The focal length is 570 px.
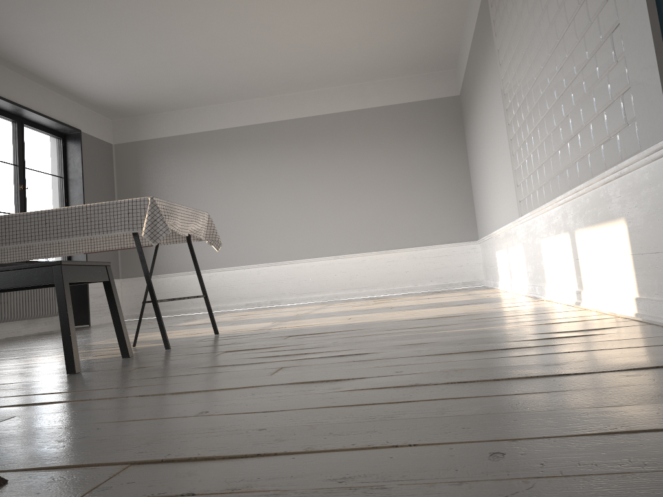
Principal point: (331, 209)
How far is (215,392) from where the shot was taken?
1.54 meters

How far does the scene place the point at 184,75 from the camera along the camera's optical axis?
7195mm

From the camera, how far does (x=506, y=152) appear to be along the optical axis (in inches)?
189

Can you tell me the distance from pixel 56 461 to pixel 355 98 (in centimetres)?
747

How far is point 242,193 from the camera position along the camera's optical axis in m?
8.24

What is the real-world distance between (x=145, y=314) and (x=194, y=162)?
7.57 ft

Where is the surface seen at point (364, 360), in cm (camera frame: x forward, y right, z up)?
(183, 11, -48)

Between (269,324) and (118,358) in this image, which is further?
(269,324)

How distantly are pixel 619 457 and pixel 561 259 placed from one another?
9.24 ft

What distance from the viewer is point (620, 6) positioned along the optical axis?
2.02 meters

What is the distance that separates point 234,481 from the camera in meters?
0.79

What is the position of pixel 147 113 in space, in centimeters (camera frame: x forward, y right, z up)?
(853, -274, 143)

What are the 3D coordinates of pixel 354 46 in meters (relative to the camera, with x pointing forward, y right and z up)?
(6.83, 0.27, 1.95)

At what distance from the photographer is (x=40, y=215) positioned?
302cm

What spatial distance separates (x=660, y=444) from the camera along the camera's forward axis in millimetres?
767

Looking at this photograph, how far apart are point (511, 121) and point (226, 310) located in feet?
16.2

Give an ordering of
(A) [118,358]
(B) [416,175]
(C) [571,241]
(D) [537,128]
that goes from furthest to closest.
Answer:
(B) [416,175] > (D) [537,128] > (C) [571,241] > (A) [118,358]

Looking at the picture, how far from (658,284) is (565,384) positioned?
1085 mm

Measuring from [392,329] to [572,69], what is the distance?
1482 mm

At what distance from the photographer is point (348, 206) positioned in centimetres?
798

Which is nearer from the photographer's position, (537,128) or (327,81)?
(537,128)

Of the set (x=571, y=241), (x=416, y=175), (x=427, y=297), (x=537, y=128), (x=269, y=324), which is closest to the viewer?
(x=571, y=241)

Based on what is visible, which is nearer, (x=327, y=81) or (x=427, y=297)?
(x=427, y=297)
